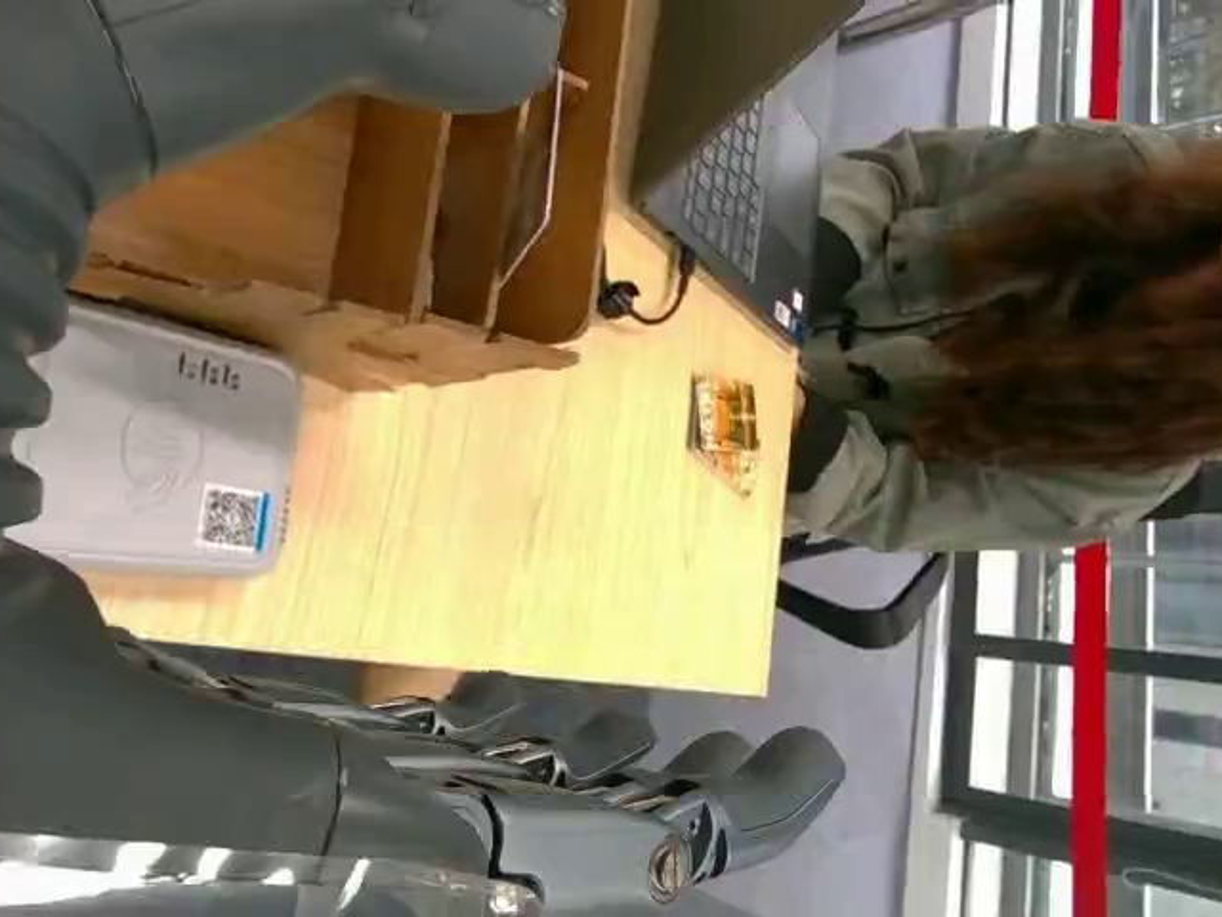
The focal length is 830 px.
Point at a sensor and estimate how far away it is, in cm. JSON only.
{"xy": [165, 469], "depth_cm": 27.6}
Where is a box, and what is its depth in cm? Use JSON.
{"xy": [426, 213], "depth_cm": 26.8}
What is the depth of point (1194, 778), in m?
2.74
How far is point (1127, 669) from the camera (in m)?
2.93
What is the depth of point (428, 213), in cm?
26.7
